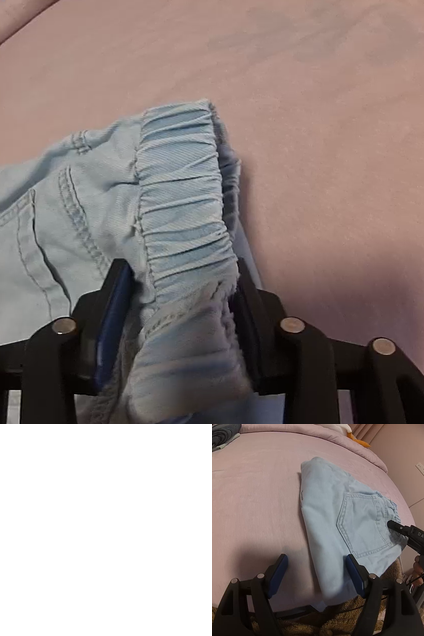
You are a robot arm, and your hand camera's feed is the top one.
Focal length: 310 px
* **the pants near [44, 225] distance from viewpoint:** 12.6 cm
* **the spot at [226, 393] vs the spot at [65, 54] nearer:** the spot at [226, 393]
* **the spot at [19, 278] camera range:** 13.0 cm
* **more remote of the spot at [42, 284] and the spot at [358, 332]:** the spot at [42, 284]
